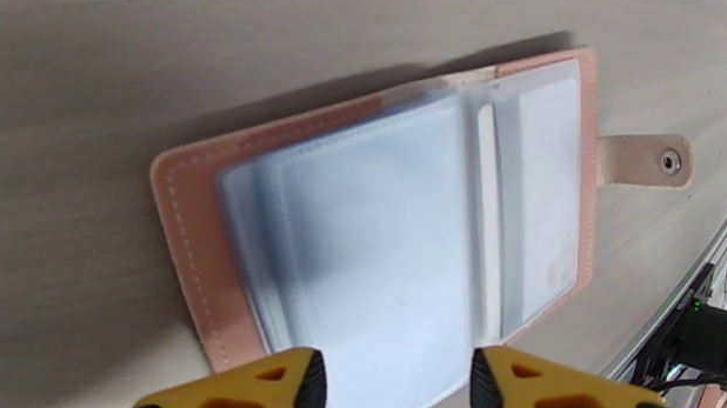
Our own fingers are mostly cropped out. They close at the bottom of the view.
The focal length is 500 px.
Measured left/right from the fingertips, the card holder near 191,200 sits 4.1 centimeters to the left.
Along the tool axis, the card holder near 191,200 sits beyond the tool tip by 2.0 centimeters.
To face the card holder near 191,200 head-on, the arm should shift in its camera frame up.
